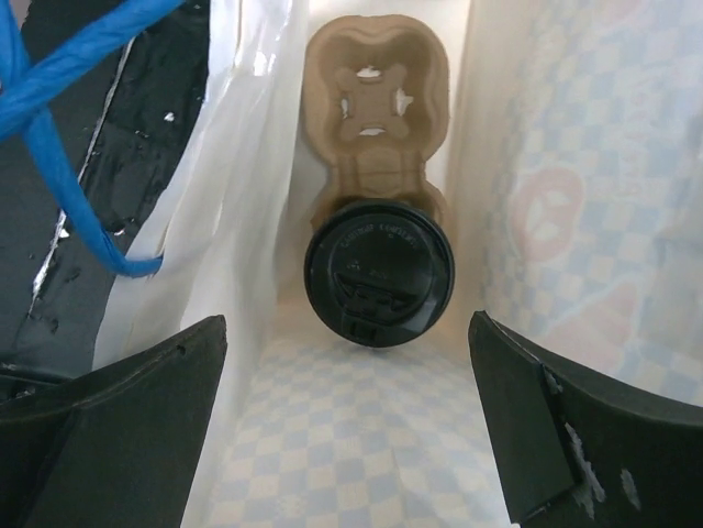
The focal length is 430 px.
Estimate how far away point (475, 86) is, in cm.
35.3
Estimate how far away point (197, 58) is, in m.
0.310
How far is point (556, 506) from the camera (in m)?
0.087
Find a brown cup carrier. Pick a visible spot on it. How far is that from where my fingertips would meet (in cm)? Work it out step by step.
Where the fingertips would meet: pixel (347, 324), depth ≈ 14.9 cm
Brown cup carrier: pixel (377, 140), depth ≈ 36.3 cm
Forward = object depth - fingertip depth = 36.3 - 14.9 = 21.4 cm
Right of the fingertips ≈ 2.3 cm
Down from the fingertips ≈ -12.7 cm
Distance = √(forward² + right² + down²) = √(21.4² + 2.3² + (-12.7)²) = 25.0 cm
